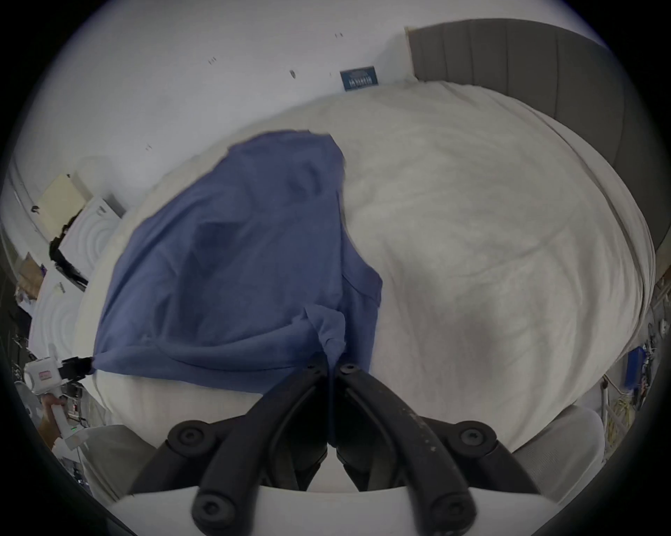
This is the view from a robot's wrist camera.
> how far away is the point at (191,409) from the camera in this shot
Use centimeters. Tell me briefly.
The point at (191,409) appears at a camera distance of 11.8 cm.
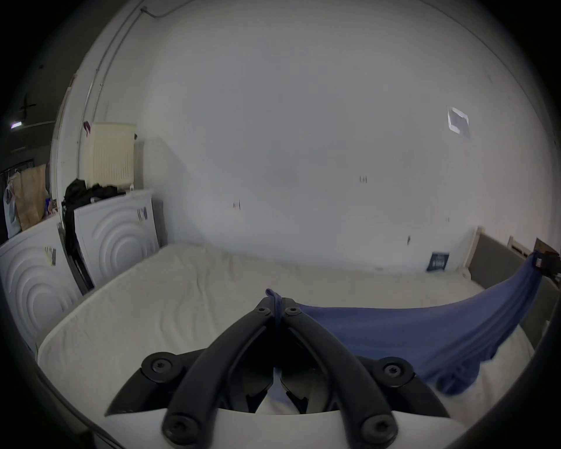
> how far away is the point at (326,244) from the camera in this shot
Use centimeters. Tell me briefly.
The point at (326,244) appears at a camera distance of 85.4 cm.
